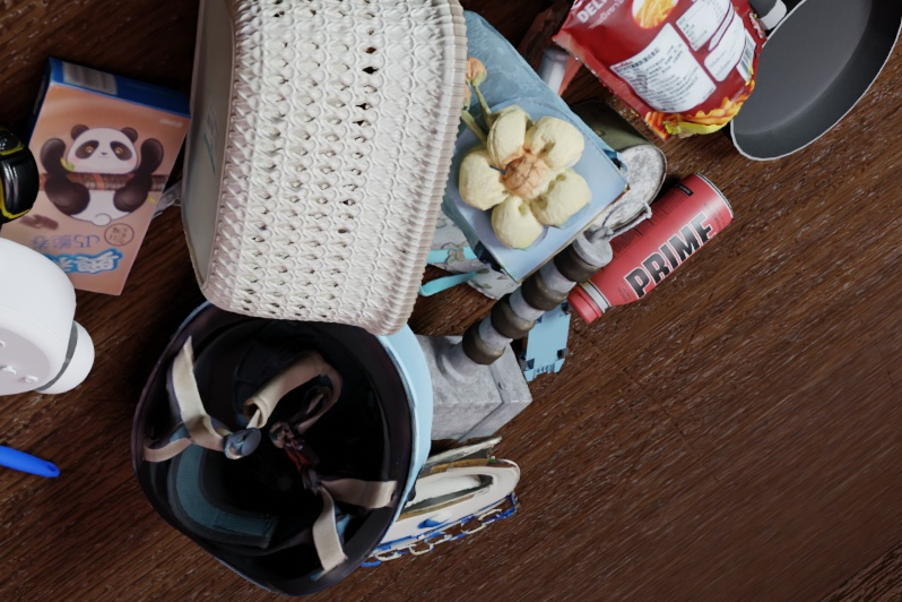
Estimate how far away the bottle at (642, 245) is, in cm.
100.9
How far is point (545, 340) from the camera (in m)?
1.05
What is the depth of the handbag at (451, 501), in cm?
104.2
